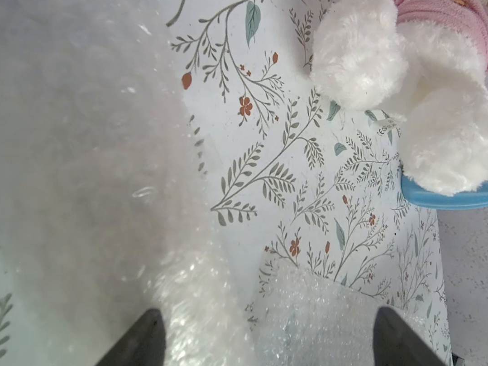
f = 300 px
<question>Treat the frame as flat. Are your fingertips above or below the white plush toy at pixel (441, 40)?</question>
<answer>Below.</answer>
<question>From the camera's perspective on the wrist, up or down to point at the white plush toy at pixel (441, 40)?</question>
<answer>Up.</answer>
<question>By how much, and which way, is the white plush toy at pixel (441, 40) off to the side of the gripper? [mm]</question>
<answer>Right: 161 millimetres.</answer>
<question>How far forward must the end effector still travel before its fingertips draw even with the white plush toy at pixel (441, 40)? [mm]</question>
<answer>~240 millimetres.</answer>
